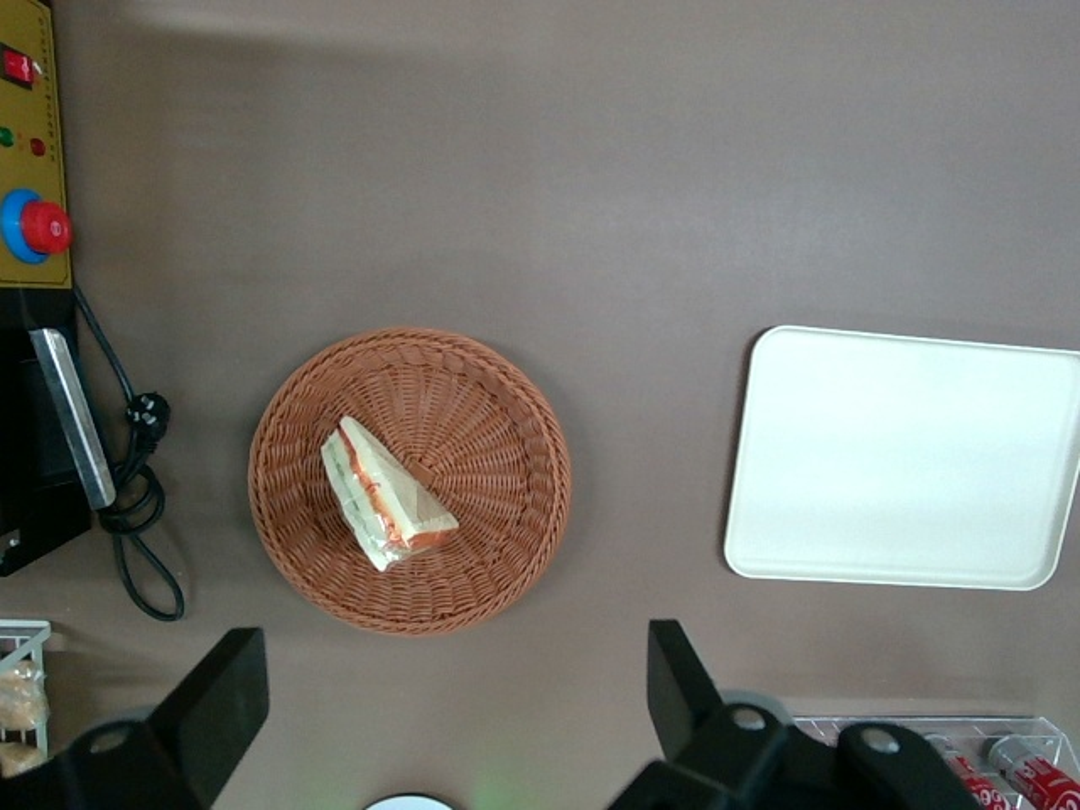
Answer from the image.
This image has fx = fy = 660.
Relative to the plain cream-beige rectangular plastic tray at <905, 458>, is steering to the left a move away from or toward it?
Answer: away from
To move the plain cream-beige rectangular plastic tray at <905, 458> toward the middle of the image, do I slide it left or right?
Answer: left
